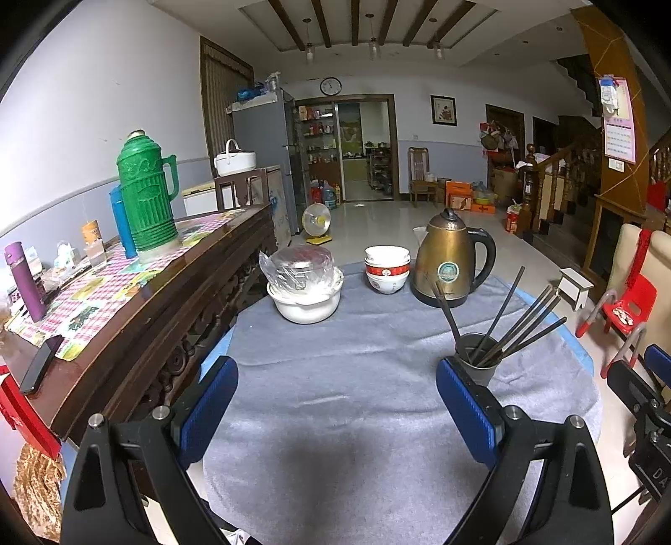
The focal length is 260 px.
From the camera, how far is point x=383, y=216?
360.5 cm

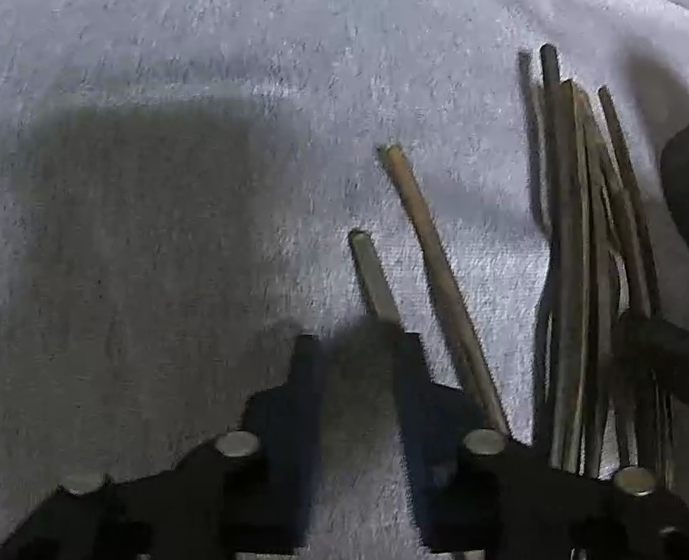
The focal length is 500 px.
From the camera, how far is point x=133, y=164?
13.5 cm

